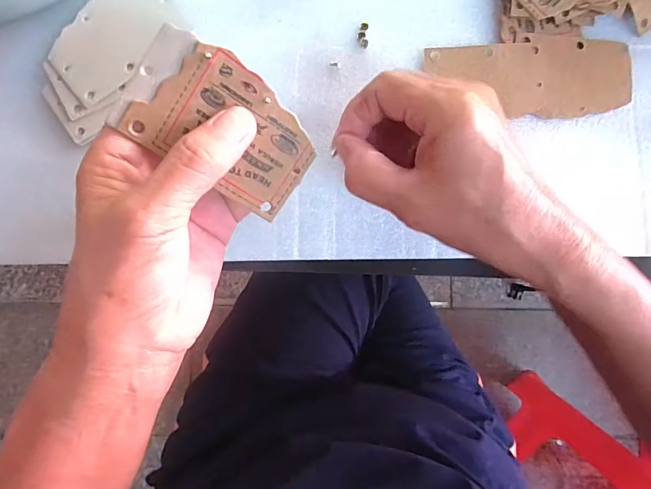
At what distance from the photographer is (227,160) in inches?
7.16

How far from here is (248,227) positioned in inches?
10.81

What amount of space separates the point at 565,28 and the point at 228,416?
409 millimetres

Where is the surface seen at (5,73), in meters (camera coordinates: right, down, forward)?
(-0.206, -0.110, 0.280)

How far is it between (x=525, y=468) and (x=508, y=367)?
236mm

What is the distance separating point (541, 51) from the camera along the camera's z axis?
0.276 m

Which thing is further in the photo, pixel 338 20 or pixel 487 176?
pixel 338 20

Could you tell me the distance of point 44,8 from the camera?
27.0cm

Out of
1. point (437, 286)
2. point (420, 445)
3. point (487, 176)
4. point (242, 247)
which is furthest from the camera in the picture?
point (437, 286)

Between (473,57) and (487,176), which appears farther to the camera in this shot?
(473,57)

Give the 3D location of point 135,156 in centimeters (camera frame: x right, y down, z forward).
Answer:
(-8.4, -3.9, 19.1)

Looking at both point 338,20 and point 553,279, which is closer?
point 553,279

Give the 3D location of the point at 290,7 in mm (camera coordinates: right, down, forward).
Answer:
(-23, -158, 281)

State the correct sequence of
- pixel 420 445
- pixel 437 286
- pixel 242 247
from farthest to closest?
pixel 437 286 > pixel 420 445 > pixel 242 247

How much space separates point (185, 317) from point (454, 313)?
0.907 meters

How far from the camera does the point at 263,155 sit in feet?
0.661

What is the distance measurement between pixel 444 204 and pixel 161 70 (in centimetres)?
13.7

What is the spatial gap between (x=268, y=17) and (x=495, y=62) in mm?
153

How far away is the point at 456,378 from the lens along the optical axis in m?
0.454

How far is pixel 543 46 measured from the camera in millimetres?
276

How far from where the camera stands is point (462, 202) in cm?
19.3

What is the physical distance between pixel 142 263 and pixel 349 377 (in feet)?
1.006

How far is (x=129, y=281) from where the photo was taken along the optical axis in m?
0.170
